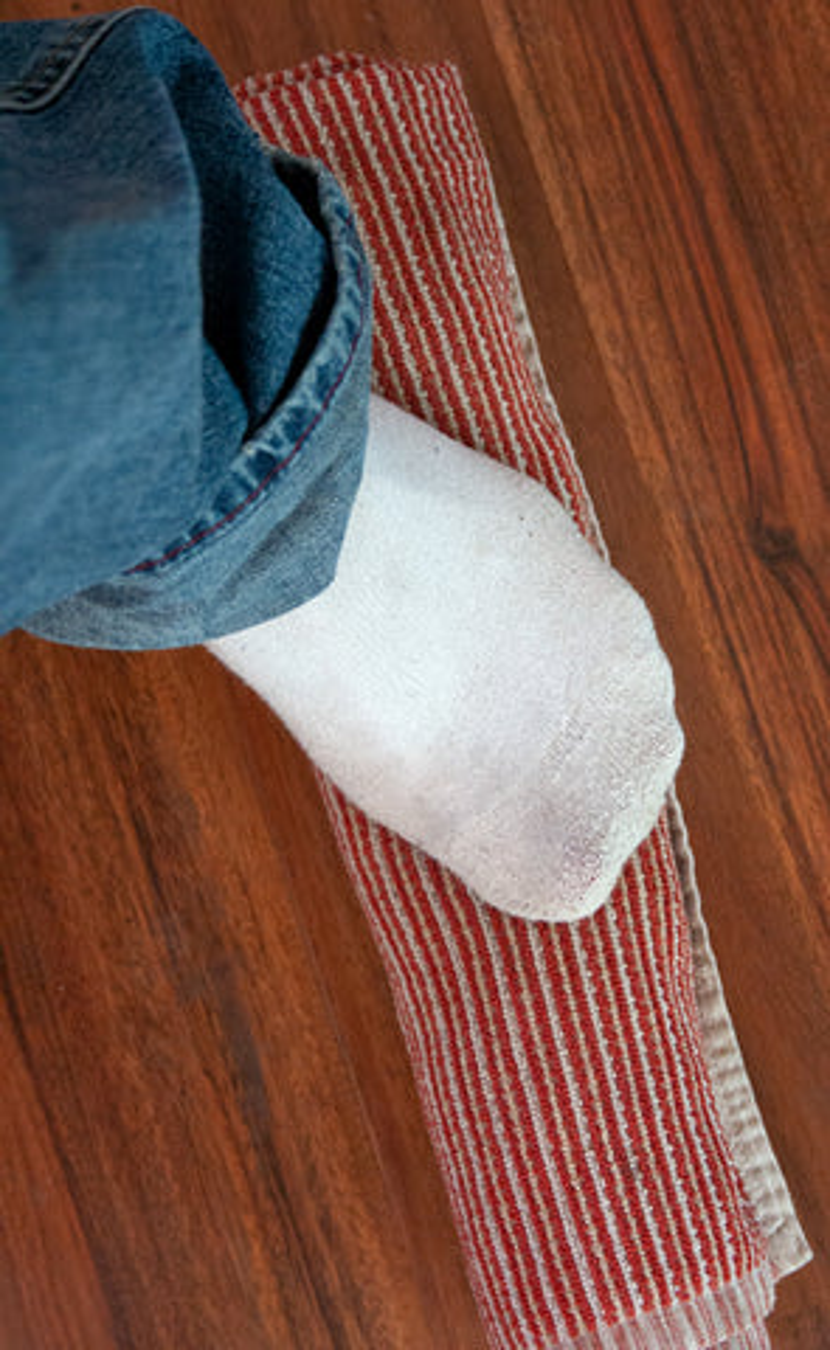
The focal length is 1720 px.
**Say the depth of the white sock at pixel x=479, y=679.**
22.7 in

